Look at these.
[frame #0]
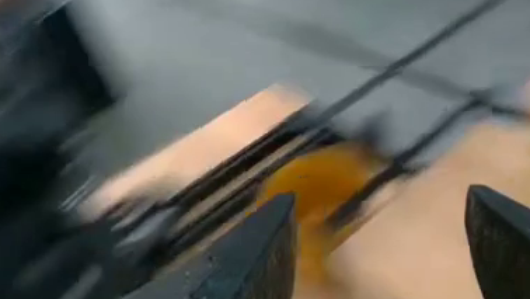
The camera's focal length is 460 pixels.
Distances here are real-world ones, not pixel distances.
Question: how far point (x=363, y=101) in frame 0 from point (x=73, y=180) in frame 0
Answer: Roughly 1.93 m in a straight line.

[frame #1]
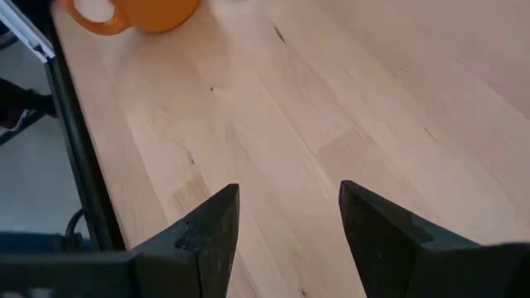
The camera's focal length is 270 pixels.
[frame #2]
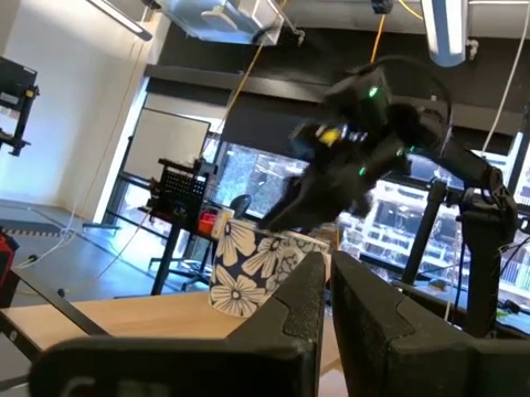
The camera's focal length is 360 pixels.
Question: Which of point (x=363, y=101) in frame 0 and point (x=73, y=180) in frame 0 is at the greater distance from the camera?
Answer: It's point (x=363, y=101) in frame 0.

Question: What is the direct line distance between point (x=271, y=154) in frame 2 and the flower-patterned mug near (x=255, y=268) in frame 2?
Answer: Just about 3.54 m.

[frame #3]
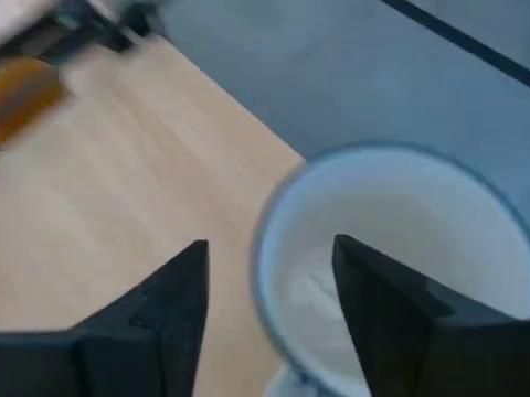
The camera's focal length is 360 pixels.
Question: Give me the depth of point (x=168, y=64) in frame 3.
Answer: Depth: 0.28 m.

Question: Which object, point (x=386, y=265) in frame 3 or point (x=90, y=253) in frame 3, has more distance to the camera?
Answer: Point (x=90, y=253) in frame 3 is further away.

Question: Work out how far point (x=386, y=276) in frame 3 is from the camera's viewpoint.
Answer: It's about 0.08 m away.

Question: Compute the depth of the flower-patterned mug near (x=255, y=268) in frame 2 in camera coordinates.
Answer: Roughly 0.42 m.

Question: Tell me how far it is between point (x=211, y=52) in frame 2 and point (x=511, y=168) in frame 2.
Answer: Just about 3.52 m.

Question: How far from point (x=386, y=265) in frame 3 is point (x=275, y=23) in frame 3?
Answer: 1.52 m

